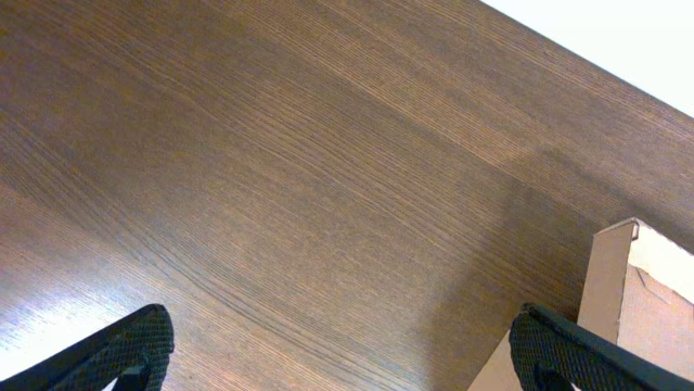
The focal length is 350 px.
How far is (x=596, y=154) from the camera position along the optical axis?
37.3 cm

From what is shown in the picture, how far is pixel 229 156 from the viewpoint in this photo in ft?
1.218

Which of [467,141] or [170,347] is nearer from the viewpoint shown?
[170,347]

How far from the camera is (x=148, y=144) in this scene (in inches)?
14.62

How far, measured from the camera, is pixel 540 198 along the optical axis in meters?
0.371

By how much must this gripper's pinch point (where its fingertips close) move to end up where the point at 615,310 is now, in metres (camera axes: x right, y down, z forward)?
(0.197, 0.050, 0.161)

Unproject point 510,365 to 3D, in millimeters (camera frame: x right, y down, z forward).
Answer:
(157, 164, 339)

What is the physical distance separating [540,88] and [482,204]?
0.141m

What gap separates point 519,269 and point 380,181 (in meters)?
0.173

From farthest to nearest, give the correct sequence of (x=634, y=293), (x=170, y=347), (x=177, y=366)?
(x=177, y=366), (x=634, y=293), (x=170, y=347)

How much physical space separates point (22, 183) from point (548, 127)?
56.2cm

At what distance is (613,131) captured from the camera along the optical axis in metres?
0.374

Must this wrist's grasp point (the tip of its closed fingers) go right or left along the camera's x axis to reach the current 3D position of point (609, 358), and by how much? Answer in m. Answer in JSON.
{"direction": "right", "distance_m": 0.048}

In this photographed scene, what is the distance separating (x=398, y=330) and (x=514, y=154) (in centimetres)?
22.2

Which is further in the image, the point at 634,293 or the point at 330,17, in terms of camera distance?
the point at 330,17

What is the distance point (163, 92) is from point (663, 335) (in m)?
0.529

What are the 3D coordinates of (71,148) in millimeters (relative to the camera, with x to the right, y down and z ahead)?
(-296, -51, 371)

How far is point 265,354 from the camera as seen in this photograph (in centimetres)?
36.2

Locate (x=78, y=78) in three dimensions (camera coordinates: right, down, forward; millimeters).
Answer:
(-291, -127, 374)

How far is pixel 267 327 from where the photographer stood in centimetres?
36.4

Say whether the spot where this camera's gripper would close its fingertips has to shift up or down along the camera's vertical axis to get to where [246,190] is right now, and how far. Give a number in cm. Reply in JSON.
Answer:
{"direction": "up", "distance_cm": 4.0}

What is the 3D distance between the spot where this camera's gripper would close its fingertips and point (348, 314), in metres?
0.283

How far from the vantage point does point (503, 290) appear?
0.366m

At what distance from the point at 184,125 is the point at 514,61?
360 mm

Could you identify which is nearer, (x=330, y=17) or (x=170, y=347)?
(x=170, y=347)

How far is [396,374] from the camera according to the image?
14.26 inches

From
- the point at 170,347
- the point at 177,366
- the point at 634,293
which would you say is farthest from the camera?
the point at 177,366
